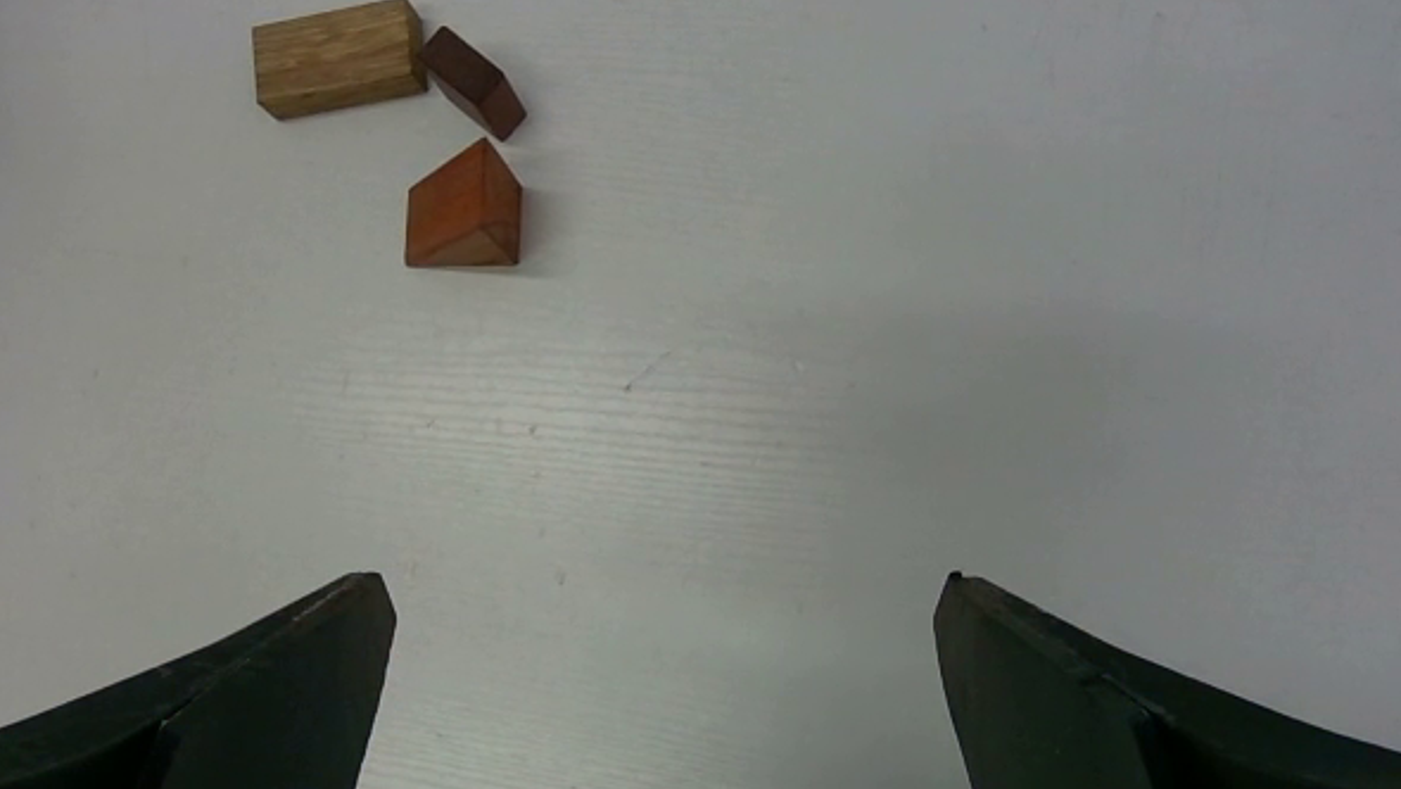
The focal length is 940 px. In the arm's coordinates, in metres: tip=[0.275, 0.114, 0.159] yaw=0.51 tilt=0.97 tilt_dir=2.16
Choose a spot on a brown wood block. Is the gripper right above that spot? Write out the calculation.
Brown wood block: at (340, 58)
Where the gripper would land: (722, 579)
Gap right in the image ≈ -0.130 m
Gap up in the image ≈ 0.182 m
Image right, in the arm's axes = (cos(yaw), sin(yaw)) = (cos(0.51), sin(0.51)) = (0.873, 0.488)
Image up, in the arm's axes = (-sin(yaw), cos(yaw)) = (-0.488, 0.873)
Move = gap right × image right + gap up × image up = -0.130 × (0.873, 0.488) + 0.182 × (-0.488, 0.873) = (-0.202, 0.095) m
Target = tip + move = (0.275, 0.114) + (-0.202, 0.095) = (0.073, 0.209) m
Distance to move = √((-0.202)² + 0.095²) = 0.223 m
Lined up (within 0.02 m)? 0.223 ≥ 0.02, so no
